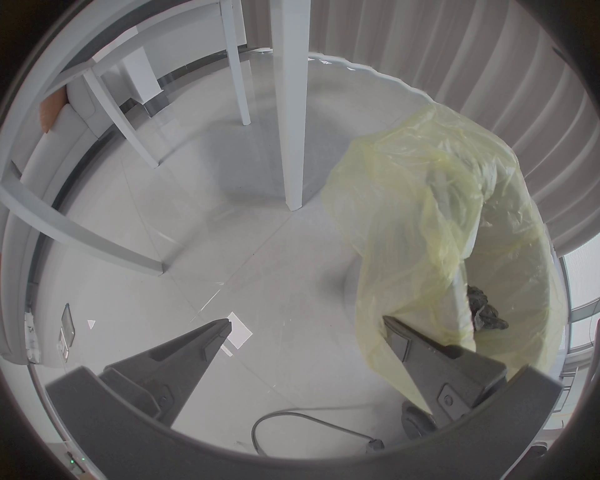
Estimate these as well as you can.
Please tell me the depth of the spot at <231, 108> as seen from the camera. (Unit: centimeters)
Approximately 48.8 centimeters.
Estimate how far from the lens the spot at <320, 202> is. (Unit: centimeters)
About 34.9 centimeters from the camera.
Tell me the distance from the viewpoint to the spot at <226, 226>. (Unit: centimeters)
32.4 centimeters from the camera.
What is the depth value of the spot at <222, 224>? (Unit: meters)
Roughly 0.325 meters from the viewpoint.
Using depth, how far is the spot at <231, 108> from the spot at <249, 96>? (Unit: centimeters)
Just about 12.3 centimeters.
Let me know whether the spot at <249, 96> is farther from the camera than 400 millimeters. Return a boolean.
True
